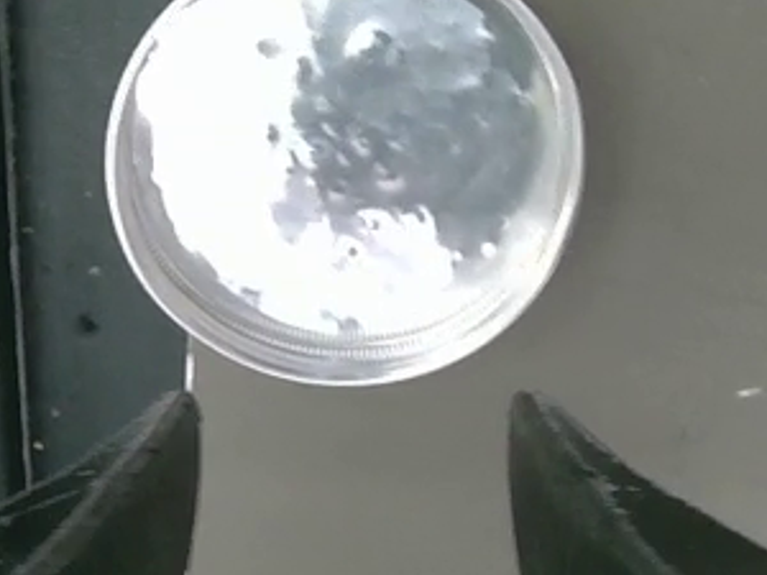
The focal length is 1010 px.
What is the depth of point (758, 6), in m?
0.182
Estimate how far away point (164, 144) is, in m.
0.187
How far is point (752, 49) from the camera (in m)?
0.186
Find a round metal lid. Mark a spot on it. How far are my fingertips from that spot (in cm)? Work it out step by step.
Where the fingertips would meet: pixel (353, 418), depth ≈ 14.9 cm
Round metal lid: pixel (346, 126), depth ≈ 19.0 cm
Forward = object depth - fingertip depth = 19.0 - 14.9 = 4.1 cm
Right of the fingertips ≈ -0.2 cm
Down from the fingertips ≈ -5.0 cm
Total distance = sqrt(forward^2 + right^2 + down^2) = sqrt(4.1^2 + (-0.2)^2 + (-5.0)^2) = 6.5 cm
